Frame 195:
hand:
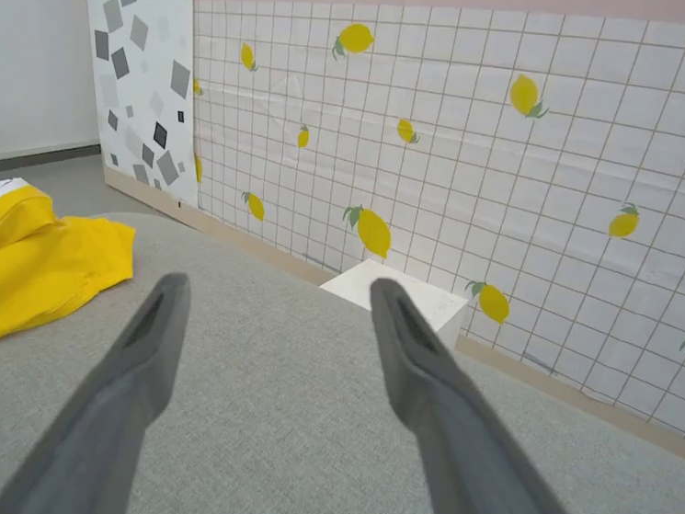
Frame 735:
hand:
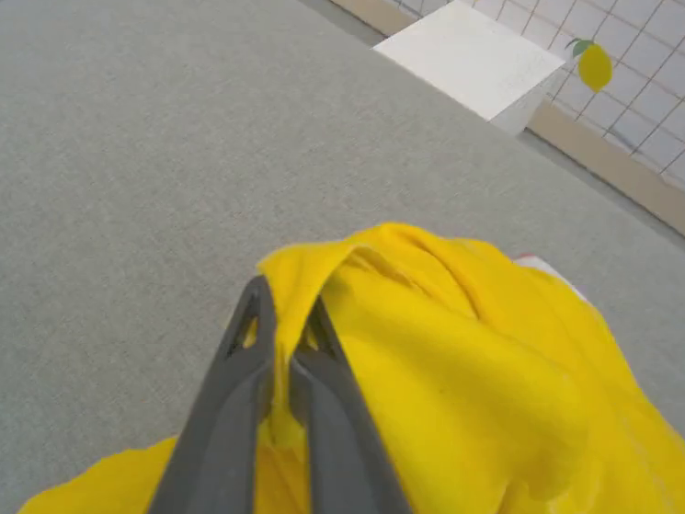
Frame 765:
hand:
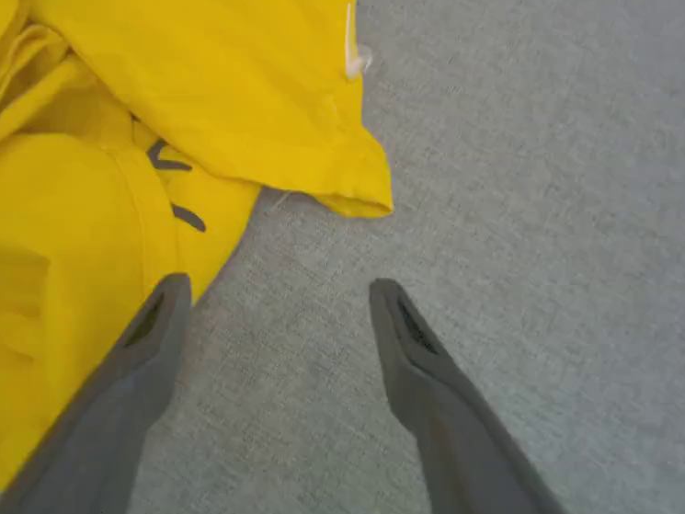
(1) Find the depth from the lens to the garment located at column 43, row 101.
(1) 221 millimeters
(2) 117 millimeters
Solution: (2)
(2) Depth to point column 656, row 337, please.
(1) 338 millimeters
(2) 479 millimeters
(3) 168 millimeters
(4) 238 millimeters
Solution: (3)
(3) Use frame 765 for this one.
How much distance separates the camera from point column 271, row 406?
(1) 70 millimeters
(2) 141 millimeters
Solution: (2)
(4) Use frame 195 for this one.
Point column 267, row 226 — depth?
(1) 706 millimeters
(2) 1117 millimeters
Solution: (2)
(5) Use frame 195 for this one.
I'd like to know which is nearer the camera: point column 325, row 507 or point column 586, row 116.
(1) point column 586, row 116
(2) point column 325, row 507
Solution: (2)
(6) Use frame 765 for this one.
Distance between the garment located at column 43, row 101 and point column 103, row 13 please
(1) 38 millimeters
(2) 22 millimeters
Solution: (1)
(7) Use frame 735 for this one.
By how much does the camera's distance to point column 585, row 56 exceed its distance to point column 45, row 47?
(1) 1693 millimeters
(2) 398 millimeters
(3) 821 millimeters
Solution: (2)
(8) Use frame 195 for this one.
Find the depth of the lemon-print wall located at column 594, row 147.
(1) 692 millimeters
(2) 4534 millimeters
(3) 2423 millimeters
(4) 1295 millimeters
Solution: (1)
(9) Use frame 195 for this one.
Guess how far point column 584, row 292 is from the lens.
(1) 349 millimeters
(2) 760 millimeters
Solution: (2)
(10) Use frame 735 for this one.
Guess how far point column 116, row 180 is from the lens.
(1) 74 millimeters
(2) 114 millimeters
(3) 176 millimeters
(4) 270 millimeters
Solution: (4)
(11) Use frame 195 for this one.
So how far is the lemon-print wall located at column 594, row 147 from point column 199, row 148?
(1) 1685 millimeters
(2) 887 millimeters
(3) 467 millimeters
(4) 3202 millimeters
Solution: (2)
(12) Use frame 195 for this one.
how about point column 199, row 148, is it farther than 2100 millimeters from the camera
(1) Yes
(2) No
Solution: (2)
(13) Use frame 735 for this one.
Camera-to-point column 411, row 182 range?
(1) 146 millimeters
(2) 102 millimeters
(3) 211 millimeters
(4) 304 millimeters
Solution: (4)
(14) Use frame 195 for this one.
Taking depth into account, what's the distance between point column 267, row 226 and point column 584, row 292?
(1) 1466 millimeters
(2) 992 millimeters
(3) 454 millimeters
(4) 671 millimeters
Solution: (4)
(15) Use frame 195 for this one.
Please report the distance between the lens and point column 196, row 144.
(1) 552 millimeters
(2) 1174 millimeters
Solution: (2)
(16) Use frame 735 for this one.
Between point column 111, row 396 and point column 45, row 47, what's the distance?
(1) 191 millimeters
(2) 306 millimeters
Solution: (2)
